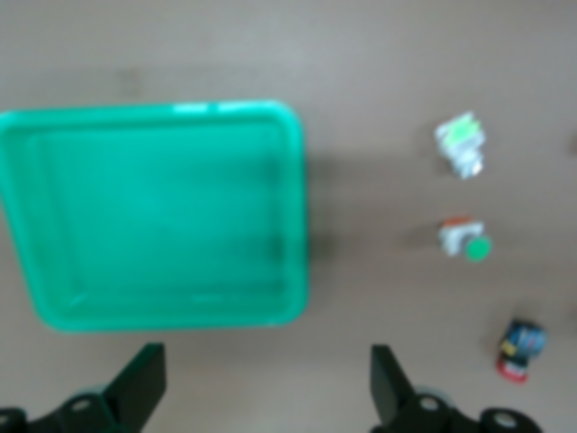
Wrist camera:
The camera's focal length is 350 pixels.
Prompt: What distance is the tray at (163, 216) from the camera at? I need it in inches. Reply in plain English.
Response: 16.6 in from the camera.

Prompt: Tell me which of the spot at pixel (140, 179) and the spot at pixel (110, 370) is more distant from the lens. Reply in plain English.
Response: The spot at pixel (110, 370) sits farther back.

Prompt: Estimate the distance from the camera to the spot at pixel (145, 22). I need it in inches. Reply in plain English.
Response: It's roughly 13.9 in from the lens.

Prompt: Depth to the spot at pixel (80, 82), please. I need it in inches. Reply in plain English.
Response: Looks like 14.6 in.

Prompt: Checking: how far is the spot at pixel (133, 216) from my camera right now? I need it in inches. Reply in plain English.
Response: The spot at pixel (133, 216) sits about 16.6 in away.

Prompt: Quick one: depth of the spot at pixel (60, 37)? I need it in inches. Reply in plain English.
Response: The depth is 14.0 in.

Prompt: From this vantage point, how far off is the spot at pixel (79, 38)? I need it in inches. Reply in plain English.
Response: I'd estimate 14.0 in.

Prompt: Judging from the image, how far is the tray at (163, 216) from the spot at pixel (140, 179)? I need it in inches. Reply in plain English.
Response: approx 2.0 in

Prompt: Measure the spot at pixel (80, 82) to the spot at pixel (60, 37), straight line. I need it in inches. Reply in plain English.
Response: Just about 1.8 in.

